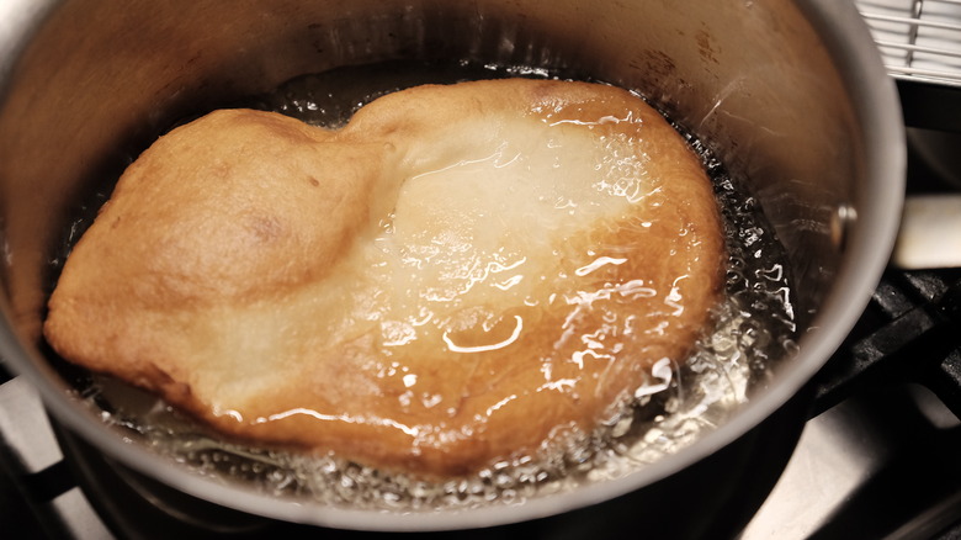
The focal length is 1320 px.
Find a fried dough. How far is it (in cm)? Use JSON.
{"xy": [404, 271], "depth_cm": 34.7}
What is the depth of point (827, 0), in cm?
33.6
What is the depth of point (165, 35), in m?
0.39
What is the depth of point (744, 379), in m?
0.35
